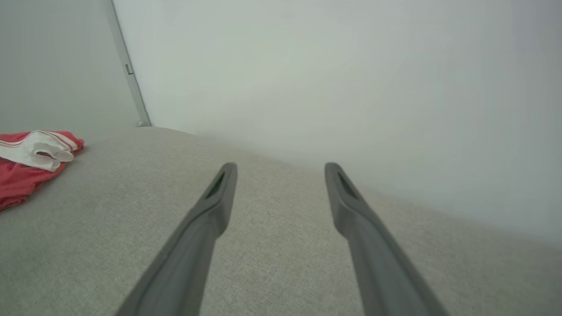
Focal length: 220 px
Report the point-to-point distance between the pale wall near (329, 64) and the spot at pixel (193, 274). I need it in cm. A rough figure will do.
48

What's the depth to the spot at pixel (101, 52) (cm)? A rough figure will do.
73

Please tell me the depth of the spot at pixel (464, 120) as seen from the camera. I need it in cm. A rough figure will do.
39

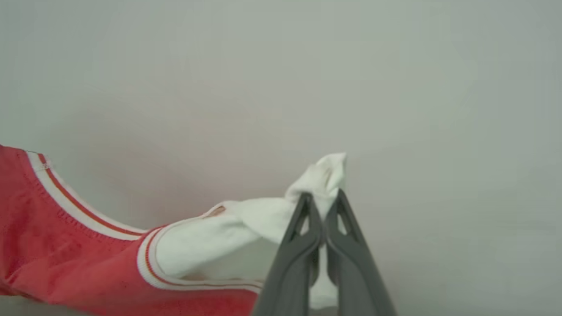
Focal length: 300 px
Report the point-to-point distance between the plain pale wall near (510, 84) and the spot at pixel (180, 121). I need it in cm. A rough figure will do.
31

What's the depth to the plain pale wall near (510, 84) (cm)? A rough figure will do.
22

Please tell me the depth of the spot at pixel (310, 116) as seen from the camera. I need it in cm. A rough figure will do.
29

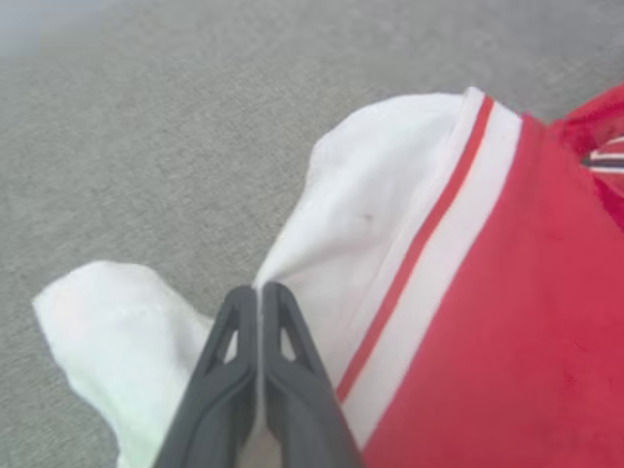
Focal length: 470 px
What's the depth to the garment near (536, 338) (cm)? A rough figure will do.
12

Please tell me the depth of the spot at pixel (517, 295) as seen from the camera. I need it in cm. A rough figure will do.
12

